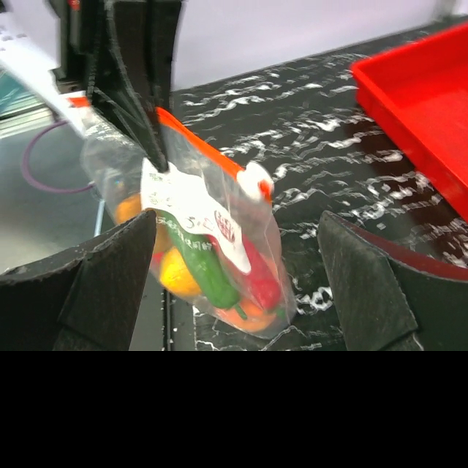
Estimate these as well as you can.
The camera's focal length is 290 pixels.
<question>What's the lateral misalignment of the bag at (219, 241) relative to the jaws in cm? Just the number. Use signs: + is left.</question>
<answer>1.0</answer>
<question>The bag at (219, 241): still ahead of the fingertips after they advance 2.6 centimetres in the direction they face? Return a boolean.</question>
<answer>False</answer>
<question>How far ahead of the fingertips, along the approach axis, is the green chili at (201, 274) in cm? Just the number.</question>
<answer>1.3</answer>
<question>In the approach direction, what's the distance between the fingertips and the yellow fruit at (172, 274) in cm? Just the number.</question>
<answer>2.9</answer>
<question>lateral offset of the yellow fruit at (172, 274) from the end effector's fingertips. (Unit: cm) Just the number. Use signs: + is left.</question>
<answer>6.2</answer>
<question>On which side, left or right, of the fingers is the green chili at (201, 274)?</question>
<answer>left</answer>
